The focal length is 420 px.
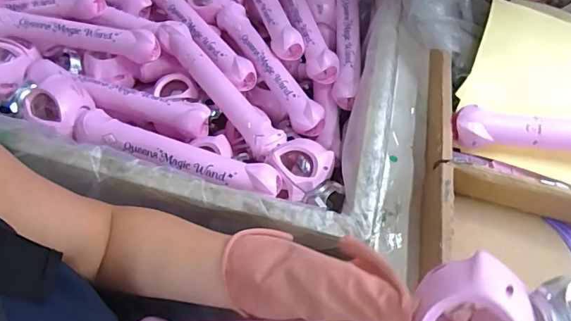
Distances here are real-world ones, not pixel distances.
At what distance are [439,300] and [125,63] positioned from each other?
21.08 inches

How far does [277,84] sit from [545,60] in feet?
1.159

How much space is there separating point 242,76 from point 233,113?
0.213ft

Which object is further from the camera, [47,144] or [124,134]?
[124,134]

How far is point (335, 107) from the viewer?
644 mm

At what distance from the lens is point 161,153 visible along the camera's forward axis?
19.71 inches

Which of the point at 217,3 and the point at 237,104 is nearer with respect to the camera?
the point at 237,104

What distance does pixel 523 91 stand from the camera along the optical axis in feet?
1.825

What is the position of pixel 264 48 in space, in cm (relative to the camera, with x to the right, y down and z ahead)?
(-3.3, -17.1, 62.5)

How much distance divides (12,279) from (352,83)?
0.492 m

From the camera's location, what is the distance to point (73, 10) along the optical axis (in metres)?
0.593

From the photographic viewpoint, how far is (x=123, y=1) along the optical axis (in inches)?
25.87

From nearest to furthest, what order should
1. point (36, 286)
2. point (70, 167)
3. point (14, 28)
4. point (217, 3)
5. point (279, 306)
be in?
1. point (36, 286)
2. point (279, 306)
3. point (70, 167)
4. point (14, 28)
5. point (217, 3)

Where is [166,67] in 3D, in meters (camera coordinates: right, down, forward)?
(-0.185, -0.145, 0.632)

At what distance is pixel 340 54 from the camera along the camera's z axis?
0.655m

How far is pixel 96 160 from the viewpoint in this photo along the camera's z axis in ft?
1.493

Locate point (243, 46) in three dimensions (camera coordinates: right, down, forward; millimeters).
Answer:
(-67, -181, 646)

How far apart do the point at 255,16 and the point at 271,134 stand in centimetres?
30.8

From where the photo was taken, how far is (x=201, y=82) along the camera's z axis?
588 mm

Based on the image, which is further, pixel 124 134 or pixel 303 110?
pixel 303 110

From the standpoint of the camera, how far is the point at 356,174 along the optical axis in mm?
495

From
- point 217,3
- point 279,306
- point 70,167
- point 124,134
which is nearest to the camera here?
point 279,306

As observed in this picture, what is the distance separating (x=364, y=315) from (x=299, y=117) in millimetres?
341
